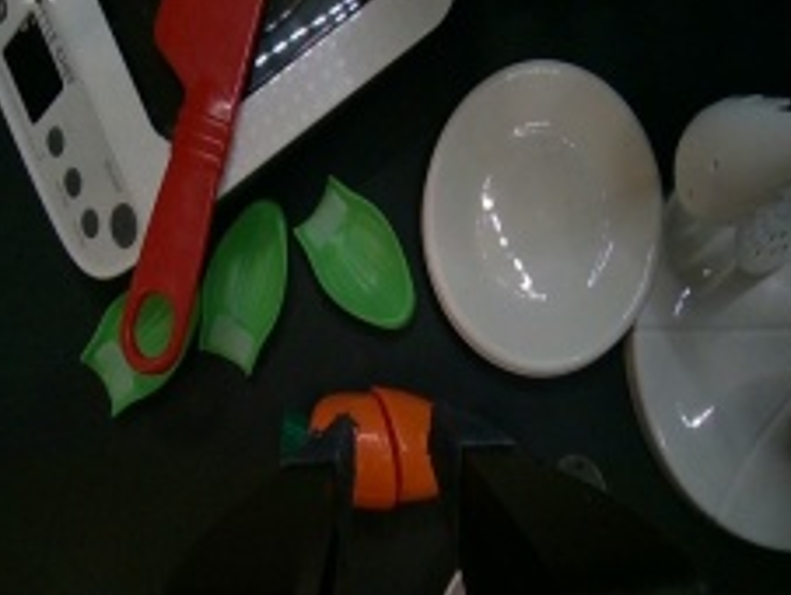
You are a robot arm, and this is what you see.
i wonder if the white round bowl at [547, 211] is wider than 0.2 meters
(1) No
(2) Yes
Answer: 1
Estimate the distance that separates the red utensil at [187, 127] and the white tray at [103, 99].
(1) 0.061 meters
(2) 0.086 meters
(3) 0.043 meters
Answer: 3
